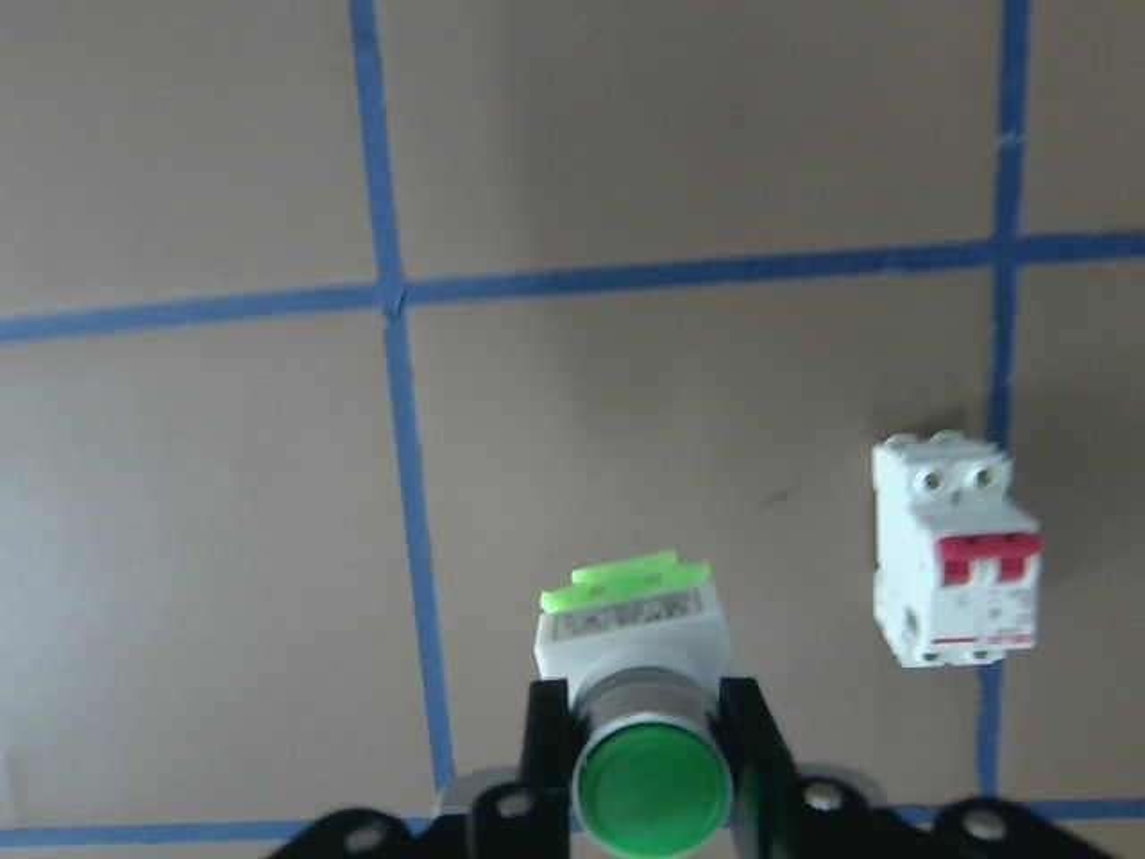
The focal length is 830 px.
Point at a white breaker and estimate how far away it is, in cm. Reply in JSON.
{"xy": [959, 550], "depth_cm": 27.5}
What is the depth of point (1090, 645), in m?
0.34
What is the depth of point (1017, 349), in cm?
32.1
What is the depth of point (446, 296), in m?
0.33
